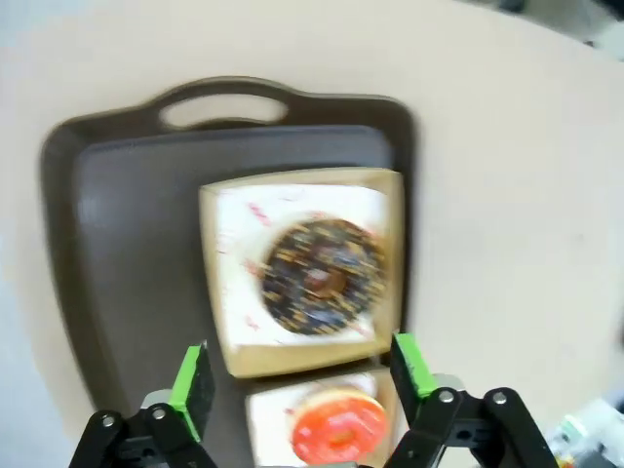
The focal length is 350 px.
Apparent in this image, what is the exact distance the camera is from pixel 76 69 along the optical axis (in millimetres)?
211

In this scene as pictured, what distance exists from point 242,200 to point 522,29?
0.320 meters

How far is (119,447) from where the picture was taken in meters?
0.078

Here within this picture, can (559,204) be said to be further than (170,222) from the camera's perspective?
Yes

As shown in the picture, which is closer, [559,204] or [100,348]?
[100,348]

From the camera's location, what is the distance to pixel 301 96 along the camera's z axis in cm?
22.6

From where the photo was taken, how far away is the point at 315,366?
0.282m

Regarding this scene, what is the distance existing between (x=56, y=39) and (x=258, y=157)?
20.6cm

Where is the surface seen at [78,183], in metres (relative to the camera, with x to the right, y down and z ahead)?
(-0.177, -0.042, 0.225)

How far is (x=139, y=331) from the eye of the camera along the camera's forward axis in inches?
10.37

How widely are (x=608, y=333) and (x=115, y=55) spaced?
73.0 cm

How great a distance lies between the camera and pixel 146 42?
8.58 inches

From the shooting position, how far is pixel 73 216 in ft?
0.753

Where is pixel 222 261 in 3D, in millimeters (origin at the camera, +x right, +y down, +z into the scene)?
(-64, 17, 250)

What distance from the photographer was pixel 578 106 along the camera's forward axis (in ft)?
0.980

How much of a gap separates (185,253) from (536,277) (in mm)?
359

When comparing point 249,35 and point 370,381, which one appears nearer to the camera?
point 249,35

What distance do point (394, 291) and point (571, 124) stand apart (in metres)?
0.282

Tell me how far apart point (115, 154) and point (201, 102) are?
7.6cm

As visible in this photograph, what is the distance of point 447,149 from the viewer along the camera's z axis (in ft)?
0.922

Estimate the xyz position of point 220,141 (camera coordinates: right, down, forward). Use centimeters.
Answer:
(-6.6, -7.0, 24.5)
